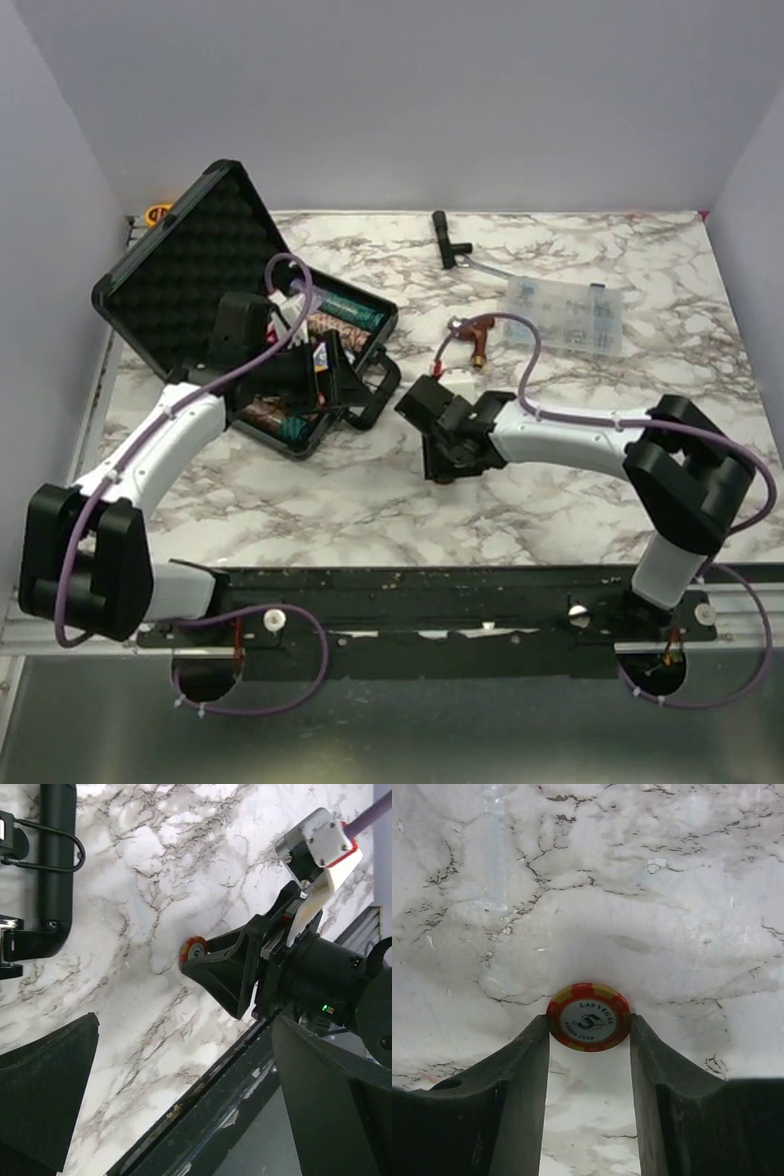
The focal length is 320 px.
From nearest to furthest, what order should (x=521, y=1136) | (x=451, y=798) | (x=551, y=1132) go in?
(x=521, y=1136) → (x=451, y=798) → (x=551, y=1132)

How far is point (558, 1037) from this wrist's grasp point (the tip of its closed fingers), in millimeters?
18

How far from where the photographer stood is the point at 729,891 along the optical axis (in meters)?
0.122

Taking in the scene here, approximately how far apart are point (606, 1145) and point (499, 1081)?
5.61 inches

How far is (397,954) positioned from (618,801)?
0.117 meters

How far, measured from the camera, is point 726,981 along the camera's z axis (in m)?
0.139

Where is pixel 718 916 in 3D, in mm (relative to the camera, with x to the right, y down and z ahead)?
(53, -26, 127)

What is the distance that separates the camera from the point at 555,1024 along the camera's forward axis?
0.149 meters

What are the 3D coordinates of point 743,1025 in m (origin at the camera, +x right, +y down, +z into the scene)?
(0.074, 0.021, 0.148)

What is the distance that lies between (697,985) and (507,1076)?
0.309ft

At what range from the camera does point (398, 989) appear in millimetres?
159

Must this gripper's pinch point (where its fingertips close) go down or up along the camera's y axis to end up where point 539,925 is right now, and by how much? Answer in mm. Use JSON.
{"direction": "up", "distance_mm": 43}

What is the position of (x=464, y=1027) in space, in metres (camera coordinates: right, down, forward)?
(-0.062, 0.024, 0.165)

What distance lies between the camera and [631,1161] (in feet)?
0.650

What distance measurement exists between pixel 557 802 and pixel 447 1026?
0.117m

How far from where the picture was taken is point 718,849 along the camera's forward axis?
0.117 metres

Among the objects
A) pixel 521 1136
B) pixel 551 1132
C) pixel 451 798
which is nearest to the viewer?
pixel 521 1136

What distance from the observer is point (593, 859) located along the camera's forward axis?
0.404ft

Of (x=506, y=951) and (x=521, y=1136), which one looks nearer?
(x=521, y=1136)

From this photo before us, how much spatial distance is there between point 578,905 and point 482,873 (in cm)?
4.0

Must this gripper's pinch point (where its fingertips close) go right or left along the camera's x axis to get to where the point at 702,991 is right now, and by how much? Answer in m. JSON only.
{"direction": "right", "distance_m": 0.050}

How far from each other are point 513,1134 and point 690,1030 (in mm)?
101

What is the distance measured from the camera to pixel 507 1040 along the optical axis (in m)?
0.166

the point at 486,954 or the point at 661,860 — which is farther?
the point at 486,954

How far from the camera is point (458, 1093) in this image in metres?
0.068

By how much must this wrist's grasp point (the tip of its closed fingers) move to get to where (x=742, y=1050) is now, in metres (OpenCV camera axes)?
(0.075, 0.015, 0.005)

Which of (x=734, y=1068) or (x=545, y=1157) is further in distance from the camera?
(x=545, y=1157)
